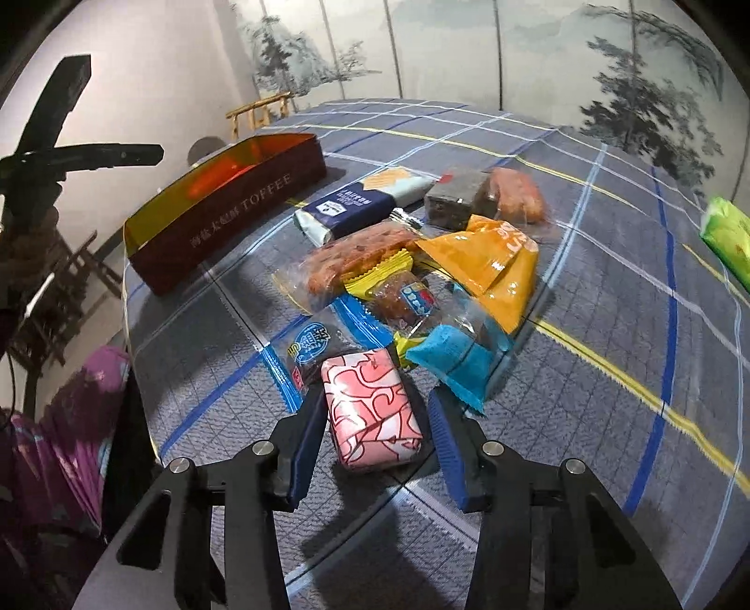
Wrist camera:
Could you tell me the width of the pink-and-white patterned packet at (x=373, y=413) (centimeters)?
Around 3.2 centimeters across.

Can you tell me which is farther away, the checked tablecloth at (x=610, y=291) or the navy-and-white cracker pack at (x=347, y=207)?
The more distant is the navy-and-white cracker pack.

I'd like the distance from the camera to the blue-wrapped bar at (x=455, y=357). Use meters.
Maybe 0.117 meters.

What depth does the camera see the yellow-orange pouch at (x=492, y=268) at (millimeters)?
137 millimeters or so.

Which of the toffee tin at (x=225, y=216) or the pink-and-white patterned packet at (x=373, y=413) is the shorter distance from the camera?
Looks like the pink-and-white patterned packet.

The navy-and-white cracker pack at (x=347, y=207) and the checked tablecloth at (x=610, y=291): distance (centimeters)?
About 20.5 centimeters, straight-line.

